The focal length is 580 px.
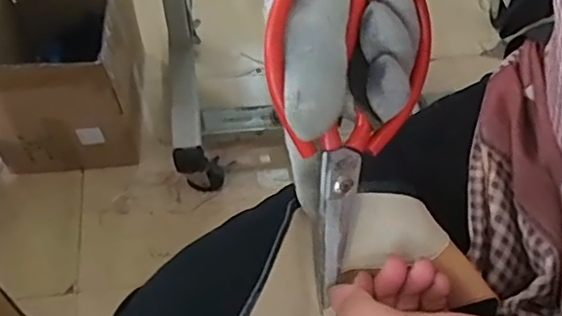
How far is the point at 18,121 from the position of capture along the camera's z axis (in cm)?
103.4

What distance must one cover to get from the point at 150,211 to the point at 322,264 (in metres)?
0.838

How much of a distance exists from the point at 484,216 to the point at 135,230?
0.844 metres

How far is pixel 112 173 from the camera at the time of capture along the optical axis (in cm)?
115.8

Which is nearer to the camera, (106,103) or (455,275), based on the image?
(455,275)

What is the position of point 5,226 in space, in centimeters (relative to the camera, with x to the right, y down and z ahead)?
(-51.4, 12.9, 106.6)

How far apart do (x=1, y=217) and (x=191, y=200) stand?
0.358 meters

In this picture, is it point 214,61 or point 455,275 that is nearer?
point 455,275

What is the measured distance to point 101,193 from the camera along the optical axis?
113.5 centimetres

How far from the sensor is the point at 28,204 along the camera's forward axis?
1111mm

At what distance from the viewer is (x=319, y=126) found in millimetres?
274

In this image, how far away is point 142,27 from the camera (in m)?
1.444

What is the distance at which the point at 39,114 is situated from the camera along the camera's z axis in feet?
3.354

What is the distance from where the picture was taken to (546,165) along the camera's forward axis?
1.166ft

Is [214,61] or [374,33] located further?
[214,61]

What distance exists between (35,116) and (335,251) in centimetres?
85.8

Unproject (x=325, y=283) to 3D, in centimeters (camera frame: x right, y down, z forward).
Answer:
(2.4, 7.0, 32.0)

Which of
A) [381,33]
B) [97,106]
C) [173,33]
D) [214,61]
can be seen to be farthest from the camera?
[214,61]

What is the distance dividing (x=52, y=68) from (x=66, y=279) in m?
0.370

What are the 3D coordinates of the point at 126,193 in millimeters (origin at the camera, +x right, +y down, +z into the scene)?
(-304, 70, 1133)

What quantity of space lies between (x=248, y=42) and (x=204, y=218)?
0.511 meters

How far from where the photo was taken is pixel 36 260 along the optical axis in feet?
3.352

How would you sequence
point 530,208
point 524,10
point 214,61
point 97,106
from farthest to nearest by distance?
1. point 214,61
2. point 97,106
3. point 524,10
4. point 530,208
